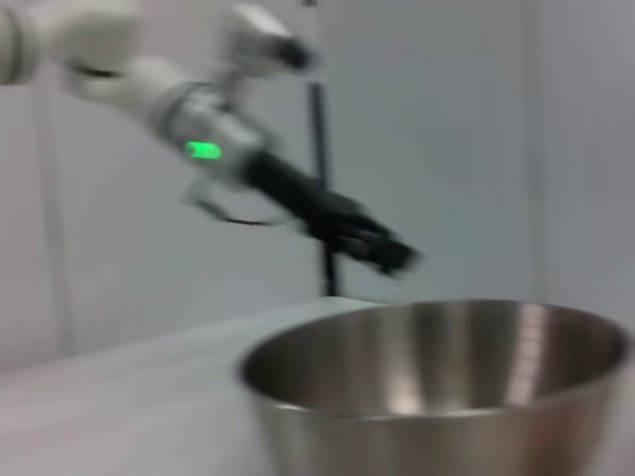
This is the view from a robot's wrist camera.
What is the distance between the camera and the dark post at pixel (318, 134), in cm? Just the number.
98.1
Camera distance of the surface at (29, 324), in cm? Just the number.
77.4
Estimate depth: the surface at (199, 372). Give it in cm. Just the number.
67.1
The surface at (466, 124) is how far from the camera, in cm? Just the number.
72.0
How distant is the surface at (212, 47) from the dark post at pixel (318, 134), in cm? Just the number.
21.2
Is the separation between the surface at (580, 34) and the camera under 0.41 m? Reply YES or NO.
NO.
